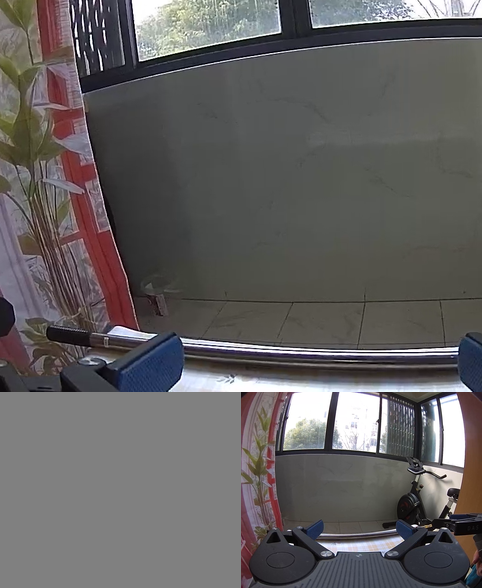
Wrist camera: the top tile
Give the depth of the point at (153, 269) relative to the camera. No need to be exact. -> Its depth is about 192 cm.
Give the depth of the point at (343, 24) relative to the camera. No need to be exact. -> Its depth is about 150 cm.
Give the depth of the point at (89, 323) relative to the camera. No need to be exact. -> Its depth is about 110 cm.
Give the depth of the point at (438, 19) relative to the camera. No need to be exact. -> Its depth is about 135 cm.
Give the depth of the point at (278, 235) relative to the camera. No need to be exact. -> Its depth is about 167 cm.
